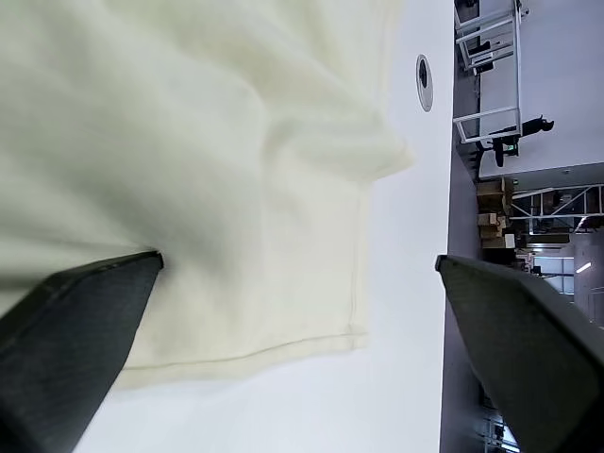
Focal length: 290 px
Along the camera's viewing axis, the spot at pixel <250, 411> is 0.128 m out.
When the spot at pixel <271, 176> and the spot at pixel <142, 323> are compared by distance to the camera, the closer is the spot at pixel <142, 323>.
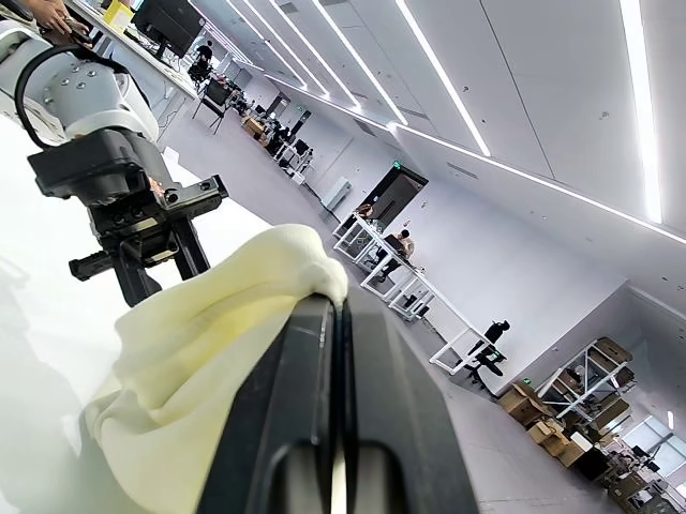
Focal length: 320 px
Along the camera's viewing axis, the spot at pixel <131, 300> is 0.205 m out.
When the spot at pixel <118, 434> and the fabric at <213, 322> are compared by distance to the camera, the closer is the fabric at <213, 322>.
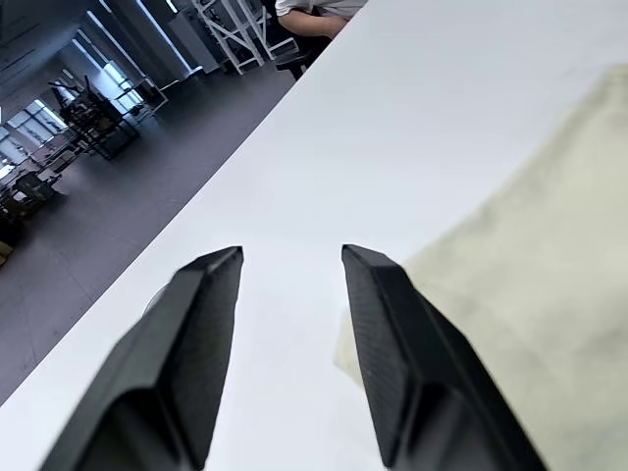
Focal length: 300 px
Along the camera's viewing axis, the cloth at <549, 295> is 0.146 m out.
When the spot at pixel <564, 126> and the spot at pixel <508, 227> are compared by distance to the camera, the closer is the spot at pixel <508, 227>.
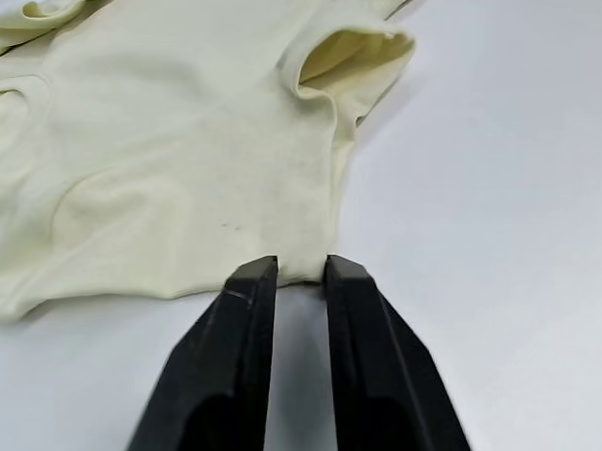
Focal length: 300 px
Along the camera's viewing axis, the T-shirt at <187, 139> is 0.147 m out.
When the spot at pixel <579, 294> and the spot at pixel <197, 82> are compared by distance to the camera, the closer is the spot at pixel <579, 294>.
